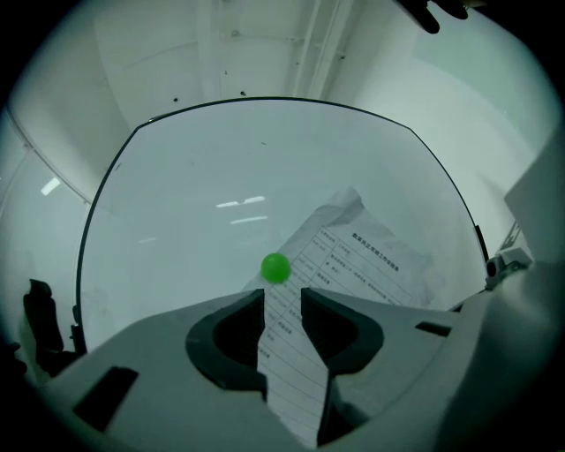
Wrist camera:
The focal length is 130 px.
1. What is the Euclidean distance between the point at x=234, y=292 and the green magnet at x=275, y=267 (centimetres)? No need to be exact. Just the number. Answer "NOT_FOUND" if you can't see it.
5
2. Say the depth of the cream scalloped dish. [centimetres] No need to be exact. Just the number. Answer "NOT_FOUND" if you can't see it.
NOT_FOUND
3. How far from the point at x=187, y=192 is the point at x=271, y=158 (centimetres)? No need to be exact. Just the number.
14
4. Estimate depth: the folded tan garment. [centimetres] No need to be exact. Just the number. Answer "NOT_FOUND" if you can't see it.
NOT_FOUND
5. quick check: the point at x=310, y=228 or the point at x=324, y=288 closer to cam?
point at x=324, y=288
